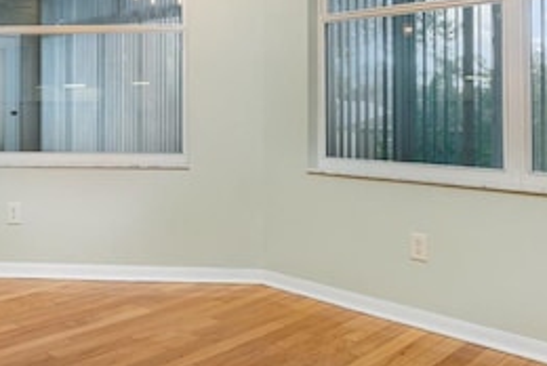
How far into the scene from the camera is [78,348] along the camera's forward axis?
8.05 ft

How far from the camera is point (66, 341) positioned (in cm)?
250

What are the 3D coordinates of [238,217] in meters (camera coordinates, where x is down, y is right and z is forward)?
(0.18, -0.22, 3.45)

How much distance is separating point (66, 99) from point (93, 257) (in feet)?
3.04

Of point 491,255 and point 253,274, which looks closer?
point 491,255

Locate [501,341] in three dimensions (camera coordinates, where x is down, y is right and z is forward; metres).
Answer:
(0.62, 0.87, 2.89)

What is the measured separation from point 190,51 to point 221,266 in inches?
47.6

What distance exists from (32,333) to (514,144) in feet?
7.15

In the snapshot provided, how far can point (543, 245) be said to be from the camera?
2766 millimetres

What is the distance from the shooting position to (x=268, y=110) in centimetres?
337

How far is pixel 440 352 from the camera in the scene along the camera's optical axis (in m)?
2.81

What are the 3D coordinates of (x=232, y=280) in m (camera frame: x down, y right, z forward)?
(0.53, -0.26, 3.48)

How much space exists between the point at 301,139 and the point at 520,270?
1094 mm

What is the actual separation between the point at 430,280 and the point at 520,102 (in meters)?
0.87

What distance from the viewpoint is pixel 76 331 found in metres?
2.61

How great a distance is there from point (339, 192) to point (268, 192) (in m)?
0.41

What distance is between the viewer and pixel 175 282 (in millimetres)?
3401

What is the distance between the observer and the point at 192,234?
342cm

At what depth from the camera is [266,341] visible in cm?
273
